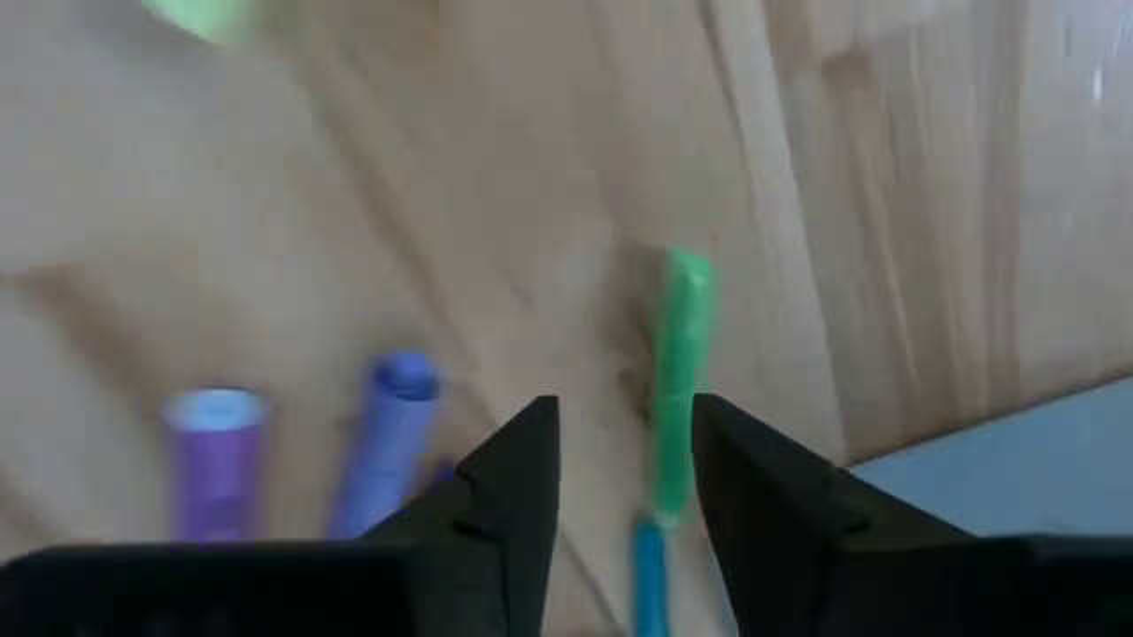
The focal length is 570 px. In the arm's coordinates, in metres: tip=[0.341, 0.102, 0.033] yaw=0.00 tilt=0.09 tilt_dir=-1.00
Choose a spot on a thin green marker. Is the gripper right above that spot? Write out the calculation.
Thin green marker: pixel (677, 381)
Going straight down, the gripper lands at: (611, 324)
Offset right in the image ≈ 0.018 m
Offset up in the image ≈ -0.016 m
Image right, in the arm's axes = (cos(yaw), sin(yaw)) = (cos(0.00), sin(0.00)) = (1.000, 0.000)
Image up, in the arm's axes = (-sin(yaw), cos(yaw)) = (0.000, 1.000)
Move = offset right · image right + offset up · image up = 0.018 · (1.000, 0.000) + (-0.016) · (0.000, 1.000) = (0.018, -0.016) m
New position = tip + move = (0.341, 0.102) + (0.018, -0.016) = (0.359, 0.086) m
Length of the move = √(0.018² + (-0.016)²) = 0.024 m
Lined up (within 0.02 m)? 0.024 ≥ 0.02, so no
